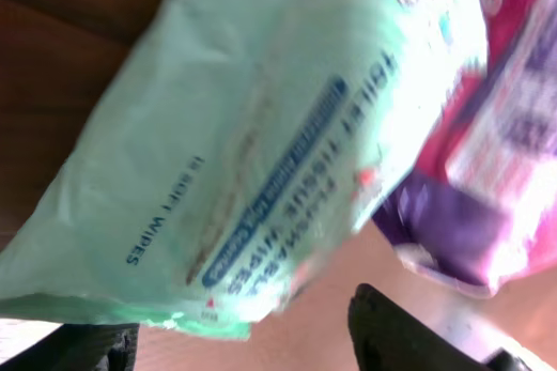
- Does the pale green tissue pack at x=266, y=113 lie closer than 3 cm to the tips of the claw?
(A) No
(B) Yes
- A
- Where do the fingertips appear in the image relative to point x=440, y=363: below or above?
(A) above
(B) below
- A
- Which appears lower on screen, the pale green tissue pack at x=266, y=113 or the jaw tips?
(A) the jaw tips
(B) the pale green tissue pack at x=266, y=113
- A
